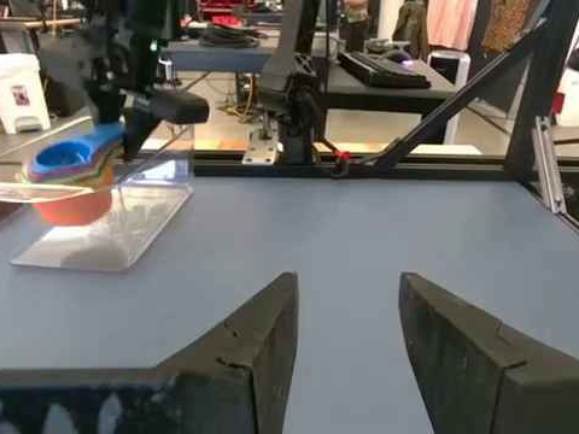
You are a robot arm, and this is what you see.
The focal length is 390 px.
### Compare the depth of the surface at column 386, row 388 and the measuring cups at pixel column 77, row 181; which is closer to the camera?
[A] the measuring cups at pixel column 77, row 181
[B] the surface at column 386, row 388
[B]

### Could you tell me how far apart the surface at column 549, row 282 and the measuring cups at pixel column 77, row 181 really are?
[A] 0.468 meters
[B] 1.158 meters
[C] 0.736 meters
[A]

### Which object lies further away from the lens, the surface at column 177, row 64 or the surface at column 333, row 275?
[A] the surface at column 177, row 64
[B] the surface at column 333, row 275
[A]

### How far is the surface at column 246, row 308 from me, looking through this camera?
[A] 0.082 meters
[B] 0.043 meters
[A]

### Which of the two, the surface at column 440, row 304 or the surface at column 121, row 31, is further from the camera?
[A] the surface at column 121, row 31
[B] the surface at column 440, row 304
[A]

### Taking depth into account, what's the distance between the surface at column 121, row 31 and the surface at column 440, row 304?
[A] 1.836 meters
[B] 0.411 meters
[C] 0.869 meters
[B]

